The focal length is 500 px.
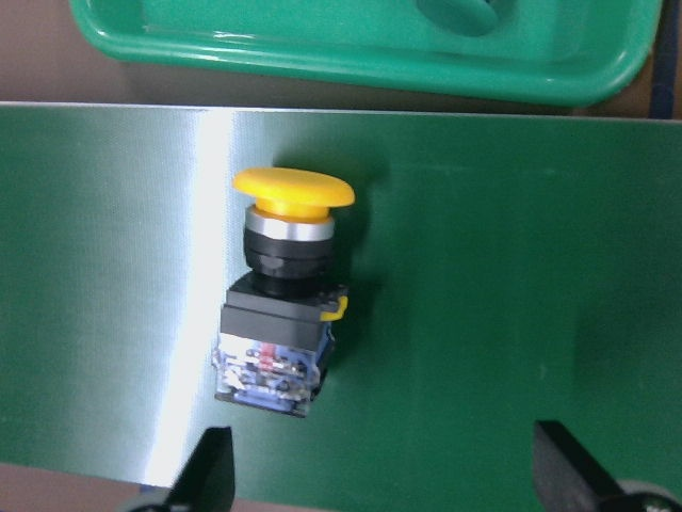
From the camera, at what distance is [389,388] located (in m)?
0.18

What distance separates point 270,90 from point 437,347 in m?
0.15

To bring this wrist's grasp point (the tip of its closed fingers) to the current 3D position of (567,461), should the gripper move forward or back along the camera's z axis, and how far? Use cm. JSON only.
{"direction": "back", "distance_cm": 3.7}

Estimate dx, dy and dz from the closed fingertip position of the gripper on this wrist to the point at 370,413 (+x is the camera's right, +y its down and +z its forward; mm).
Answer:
(-2, 2, 27)

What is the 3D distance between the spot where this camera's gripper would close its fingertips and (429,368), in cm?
3.4

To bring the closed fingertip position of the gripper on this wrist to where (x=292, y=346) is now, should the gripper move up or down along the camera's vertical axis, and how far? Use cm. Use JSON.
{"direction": "up", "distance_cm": 3.1}

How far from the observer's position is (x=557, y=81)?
0.656ft

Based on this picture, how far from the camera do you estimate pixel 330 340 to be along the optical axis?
16.2cm

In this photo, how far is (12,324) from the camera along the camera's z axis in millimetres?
201

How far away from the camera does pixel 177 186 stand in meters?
0.18

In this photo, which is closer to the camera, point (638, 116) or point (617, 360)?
point (617, 360)

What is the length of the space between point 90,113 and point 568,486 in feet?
0.64

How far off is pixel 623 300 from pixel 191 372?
0.527 ft

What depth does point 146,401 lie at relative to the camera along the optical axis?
199 mm

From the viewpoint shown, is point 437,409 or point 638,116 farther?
point 638,116

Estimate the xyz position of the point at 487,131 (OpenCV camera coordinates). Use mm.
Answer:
(48, -42, 166)

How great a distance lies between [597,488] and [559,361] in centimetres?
6.9

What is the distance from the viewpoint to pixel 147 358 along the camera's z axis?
0.20 m

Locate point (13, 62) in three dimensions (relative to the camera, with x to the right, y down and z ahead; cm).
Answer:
(-17.3, -10.1, 25.7)

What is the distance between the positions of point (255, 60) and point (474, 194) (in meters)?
0.11

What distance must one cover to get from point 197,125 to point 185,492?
4.84 inches

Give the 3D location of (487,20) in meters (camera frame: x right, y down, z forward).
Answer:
(0.057, -0.094, 0.197)

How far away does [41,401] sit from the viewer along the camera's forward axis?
20.4 cm

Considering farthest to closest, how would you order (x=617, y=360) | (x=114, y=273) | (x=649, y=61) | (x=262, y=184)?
(x=649, y=61) → (x=114, y=273) → (x=617, y=360) → (x=262, y=184)

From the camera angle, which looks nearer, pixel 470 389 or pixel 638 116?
pixel 470 389

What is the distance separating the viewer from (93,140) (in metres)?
0.18

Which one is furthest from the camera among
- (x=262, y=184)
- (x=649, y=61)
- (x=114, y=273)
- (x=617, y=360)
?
(x=649, y=61)
